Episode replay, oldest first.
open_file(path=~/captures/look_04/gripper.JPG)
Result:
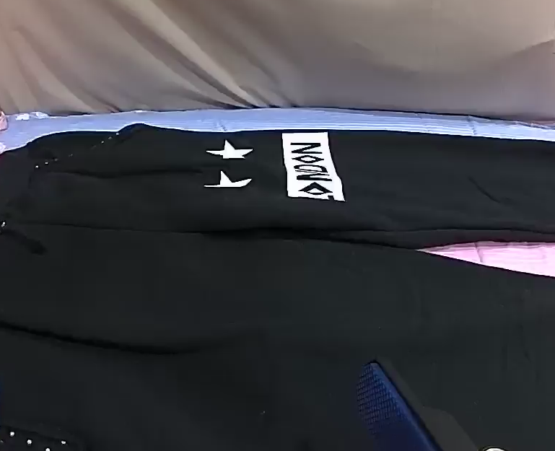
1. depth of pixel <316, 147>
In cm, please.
46.1
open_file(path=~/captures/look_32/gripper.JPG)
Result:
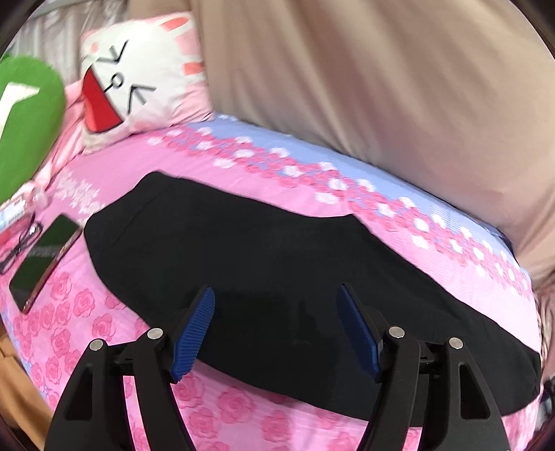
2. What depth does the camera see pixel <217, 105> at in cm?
54.3
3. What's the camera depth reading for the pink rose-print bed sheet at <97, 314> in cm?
16.0
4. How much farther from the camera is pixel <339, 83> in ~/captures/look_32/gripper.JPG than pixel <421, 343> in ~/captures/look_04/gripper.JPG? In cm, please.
10.1
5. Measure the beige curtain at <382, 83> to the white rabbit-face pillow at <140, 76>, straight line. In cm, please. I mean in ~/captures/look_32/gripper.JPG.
49.7
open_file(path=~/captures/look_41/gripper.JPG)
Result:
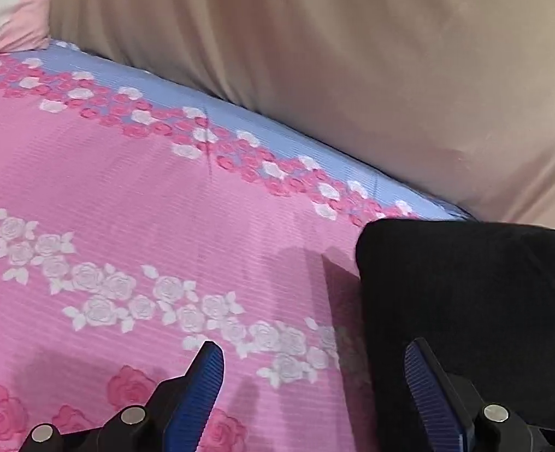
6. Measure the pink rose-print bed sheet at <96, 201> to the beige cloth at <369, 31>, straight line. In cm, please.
38.8
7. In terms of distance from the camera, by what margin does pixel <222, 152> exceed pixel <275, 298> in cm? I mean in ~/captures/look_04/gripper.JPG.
15.9
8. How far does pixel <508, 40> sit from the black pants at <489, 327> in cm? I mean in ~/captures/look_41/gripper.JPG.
42.7
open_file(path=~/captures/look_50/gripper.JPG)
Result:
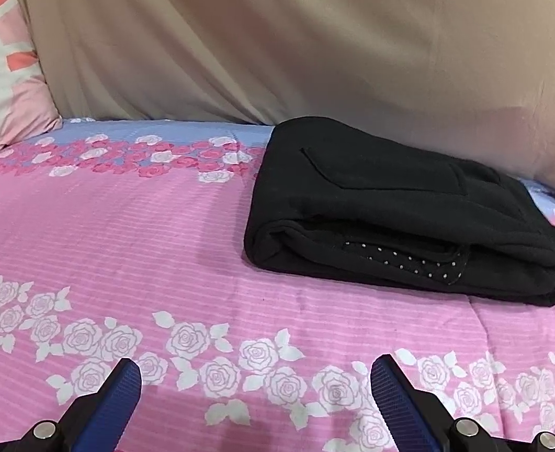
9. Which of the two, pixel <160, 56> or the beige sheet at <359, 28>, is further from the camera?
pixel <160, 56>
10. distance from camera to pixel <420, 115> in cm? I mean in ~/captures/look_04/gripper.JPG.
54.6
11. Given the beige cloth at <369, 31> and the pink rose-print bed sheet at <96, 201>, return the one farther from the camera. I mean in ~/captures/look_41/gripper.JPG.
beige cloth
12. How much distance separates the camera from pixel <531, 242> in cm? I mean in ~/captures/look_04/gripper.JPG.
35.8
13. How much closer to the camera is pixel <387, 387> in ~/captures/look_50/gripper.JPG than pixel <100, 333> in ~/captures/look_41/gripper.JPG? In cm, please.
9.9
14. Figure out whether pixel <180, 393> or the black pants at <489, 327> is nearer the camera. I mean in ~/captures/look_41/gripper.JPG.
pixel <180, 393>
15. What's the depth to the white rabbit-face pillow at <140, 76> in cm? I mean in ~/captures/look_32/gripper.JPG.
33.1
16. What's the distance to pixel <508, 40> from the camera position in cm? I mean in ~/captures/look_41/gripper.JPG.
35.4
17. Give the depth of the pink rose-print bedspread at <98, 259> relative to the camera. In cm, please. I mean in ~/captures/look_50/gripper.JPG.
20.8
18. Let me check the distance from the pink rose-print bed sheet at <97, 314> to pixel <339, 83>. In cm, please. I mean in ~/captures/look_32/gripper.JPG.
52.1
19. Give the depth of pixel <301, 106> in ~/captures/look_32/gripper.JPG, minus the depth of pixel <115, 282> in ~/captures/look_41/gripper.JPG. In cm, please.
21.2
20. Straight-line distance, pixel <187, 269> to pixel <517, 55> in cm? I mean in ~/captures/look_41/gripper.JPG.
53.3
